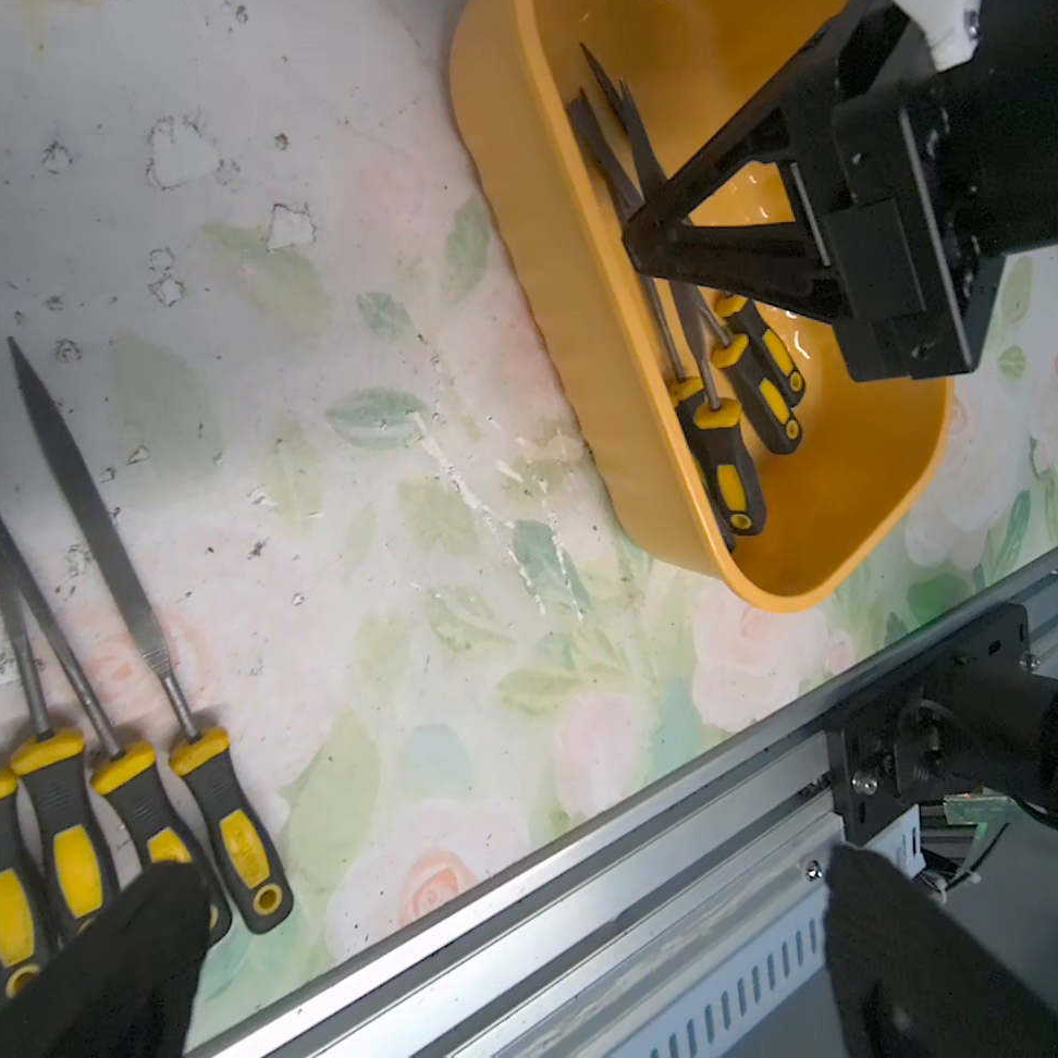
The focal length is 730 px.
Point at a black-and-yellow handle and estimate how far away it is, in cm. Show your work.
Location: (256, 878)
Opposite edges: (193, 739), (277, 925)
Span in the image = √((277 − 193)² + (925 − 739)²) = 204 px
Physical span ≈ 6.0 cm
Distance = focal length × physical span / span in the image = 730 × 6.0 / 204 = 21.5 cm
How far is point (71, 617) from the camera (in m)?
0.20
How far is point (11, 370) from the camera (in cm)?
19.4
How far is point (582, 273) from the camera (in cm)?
23.0
